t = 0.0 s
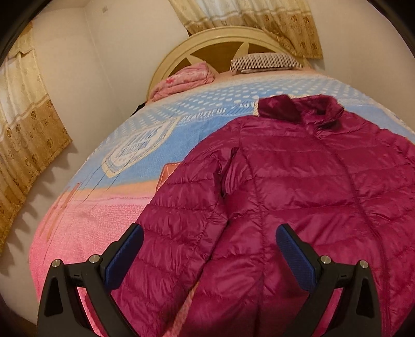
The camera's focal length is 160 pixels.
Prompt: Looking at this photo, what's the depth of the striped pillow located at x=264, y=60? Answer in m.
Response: Looks like 1.011 m.

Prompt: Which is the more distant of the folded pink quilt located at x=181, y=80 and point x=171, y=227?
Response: It's the folded pink quilt located at x=181, y=80.

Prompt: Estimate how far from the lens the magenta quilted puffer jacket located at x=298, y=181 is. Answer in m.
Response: 0.176 m.

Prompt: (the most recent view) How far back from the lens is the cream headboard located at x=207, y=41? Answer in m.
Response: 1.171 m, roughly.

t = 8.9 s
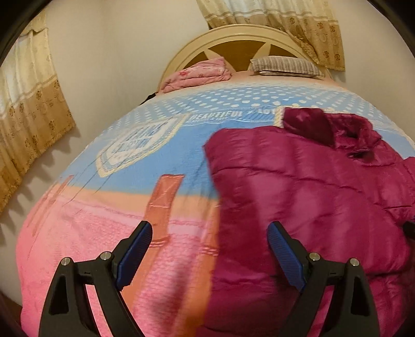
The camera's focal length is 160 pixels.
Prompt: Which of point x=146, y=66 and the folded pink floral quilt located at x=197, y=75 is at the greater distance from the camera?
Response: It's point x=146, y=66.

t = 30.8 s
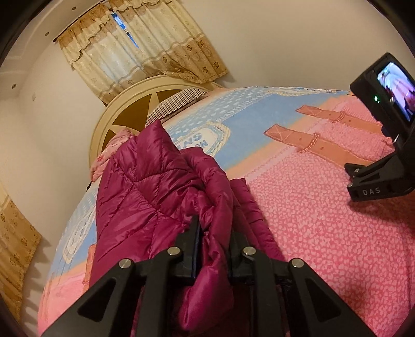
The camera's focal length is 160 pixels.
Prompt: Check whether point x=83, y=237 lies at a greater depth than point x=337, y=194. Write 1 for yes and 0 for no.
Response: 1

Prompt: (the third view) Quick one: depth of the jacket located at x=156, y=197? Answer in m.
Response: It's roughly 0.161 m from the lens.

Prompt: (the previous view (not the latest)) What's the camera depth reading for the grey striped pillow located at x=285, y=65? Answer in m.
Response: Its depth is about 0.913 m.

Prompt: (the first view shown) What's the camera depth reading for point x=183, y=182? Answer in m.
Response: I'd say 0.252 m.

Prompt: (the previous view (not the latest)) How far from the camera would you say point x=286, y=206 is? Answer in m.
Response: Somewhere near 0.146 m.

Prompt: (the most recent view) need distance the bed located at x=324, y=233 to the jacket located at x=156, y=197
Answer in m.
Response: About 0.181 m.

